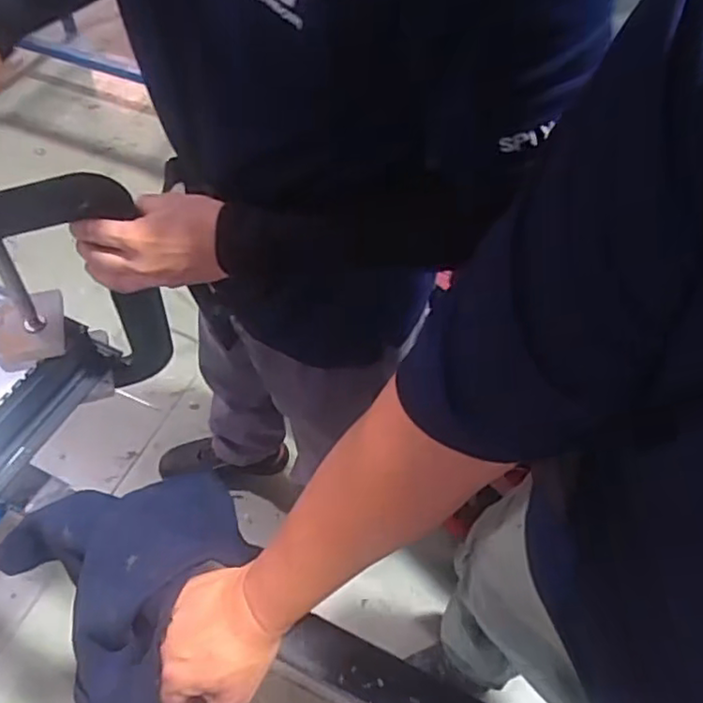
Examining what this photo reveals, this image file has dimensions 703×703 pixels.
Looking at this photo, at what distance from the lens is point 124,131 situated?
82.88 inches

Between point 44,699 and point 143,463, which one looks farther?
point 143,463

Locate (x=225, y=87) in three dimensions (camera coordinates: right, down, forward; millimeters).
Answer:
(-91, -189, 452)

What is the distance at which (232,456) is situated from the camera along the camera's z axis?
54.25 inches

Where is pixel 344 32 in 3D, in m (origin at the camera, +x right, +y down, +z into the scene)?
(-0.005, -0.207, 0.412)

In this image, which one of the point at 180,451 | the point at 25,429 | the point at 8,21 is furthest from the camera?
the point at 180,451

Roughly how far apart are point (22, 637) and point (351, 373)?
1020 mm

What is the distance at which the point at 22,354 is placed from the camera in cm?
59.6

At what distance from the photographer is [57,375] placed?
624 mm

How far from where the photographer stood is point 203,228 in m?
0.52

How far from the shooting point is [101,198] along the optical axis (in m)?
0.54

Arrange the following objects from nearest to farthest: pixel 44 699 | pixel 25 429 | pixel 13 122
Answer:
pixel 25 429 → pixel 44 699 → pixel 13 122

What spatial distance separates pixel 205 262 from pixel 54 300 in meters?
0.21

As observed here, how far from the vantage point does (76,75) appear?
228.0cm

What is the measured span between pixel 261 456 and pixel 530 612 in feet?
2.92

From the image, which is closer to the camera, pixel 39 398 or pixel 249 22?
pixel 249 22

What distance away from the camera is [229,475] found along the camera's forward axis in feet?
4.59

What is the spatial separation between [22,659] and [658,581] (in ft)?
4.13

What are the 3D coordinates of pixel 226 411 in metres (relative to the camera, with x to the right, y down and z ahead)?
(-0.226, 0.108, 1.128)

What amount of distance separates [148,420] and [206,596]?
3.550 ft

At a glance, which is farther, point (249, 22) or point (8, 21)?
point (8, 21)

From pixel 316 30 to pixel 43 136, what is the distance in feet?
6.48

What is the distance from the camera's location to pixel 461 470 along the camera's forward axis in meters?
0.38
